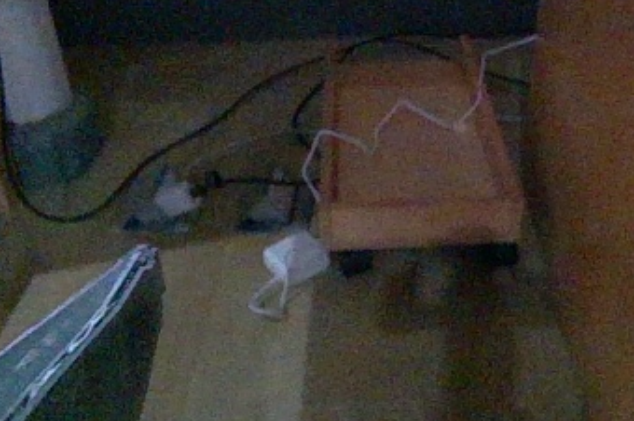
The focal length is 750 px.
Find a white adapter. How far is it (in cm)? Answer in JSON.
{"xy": [291, 259], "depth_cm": 88.1}
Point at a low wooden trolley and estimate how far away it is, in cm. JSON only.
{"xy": [416, 155], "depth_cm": 101.3}
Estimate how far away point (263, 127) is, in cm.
115.4
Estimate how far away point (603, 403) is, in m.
0.669
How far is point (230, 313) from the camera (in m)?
0.840
